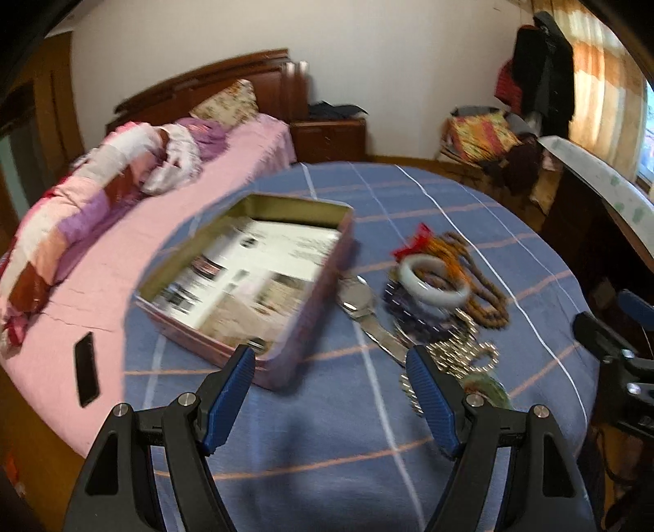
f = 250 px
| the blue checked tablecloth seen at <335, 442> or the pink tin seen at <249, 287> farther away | The pink tin. |
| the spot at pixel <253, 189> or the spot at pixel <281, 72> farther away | The spot at pixel <281, 72>. |
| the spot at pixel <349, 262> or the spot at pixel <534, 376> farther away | The spot at pixel <349, 262>. |
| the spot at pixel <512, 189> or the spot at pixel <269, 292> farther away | The spot at pixel <512, 189>. |
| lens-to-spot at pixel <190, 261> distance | 244 mm. |
